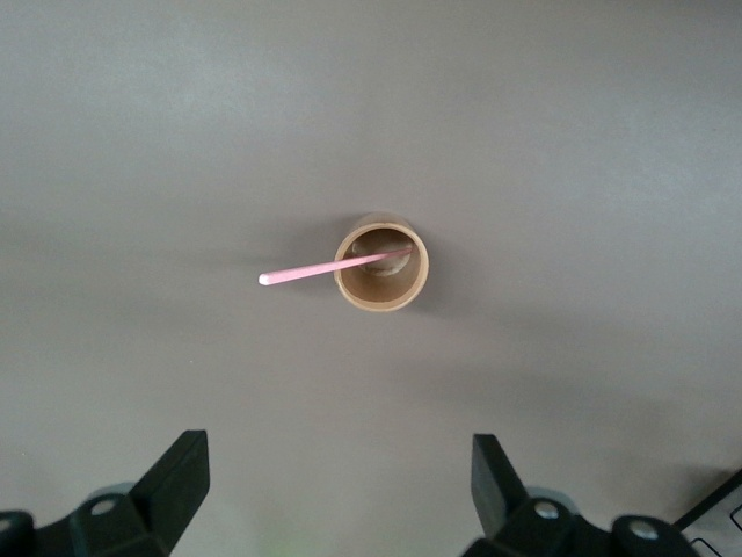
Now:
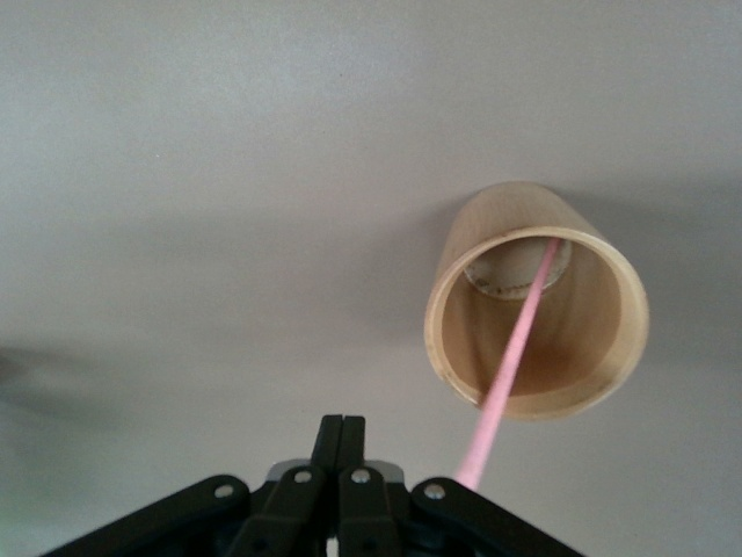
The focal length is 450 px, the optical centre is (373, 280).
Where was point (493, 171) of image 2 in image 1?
[380, 204]
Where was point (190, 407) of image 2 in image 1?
[138, 314]
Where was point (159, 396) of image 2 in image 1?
[115, 301]
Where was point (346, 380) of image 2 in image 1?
[263, 311]
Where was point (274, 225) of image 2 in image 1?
[245, 201]
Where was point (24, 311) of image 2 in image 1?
[18, 214]
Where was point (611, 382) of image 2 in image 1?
[409, 297]
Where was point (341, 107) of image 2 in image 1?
[307, 146]
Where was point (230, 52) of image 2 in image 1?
[250, 95]
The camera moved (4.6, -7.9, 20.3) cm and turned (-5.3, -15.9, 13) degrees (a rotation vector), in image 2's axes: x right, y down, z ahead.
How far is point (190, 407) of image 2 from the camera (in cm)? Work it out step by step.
In image 1: (138, 314)
Lens distortion: small
Corrected for the turn = (138, 314) rotated by (5.3, 15.9, -13) degrees = (288, 305)
Shift in y = 305 − 407 = -102 px
Pixels from centre = 305 − 280 = 25 px
Depth = (focal length × move down − pixels from centre × move ahead) / shift = (450 × (-7.9) − 25 × 20.3) / (-102) = (-3555 − 507.5) / (-102) = -4062.5 / (-102) = 39.8 cm
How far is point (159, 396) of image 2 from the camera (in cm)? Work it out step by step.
In image 1: (115, 301)
Lens distortion: small
Corrected for the turn = (115, 301) rotated by (5.3, 15.9, -13) degrees = (267, 297)
Shift in x = 267 − 159 = 108 px
Pixels from centre = 267 − 373 = -106 px
Depth = (focal length × move right − pixels from centre × move ahead) / shift = (450 × 4.6 − (-106) × 20.3) / 108 = (2070 − (-2151.8)) / 108 = 4221.8 / 108 = 39.1 cm
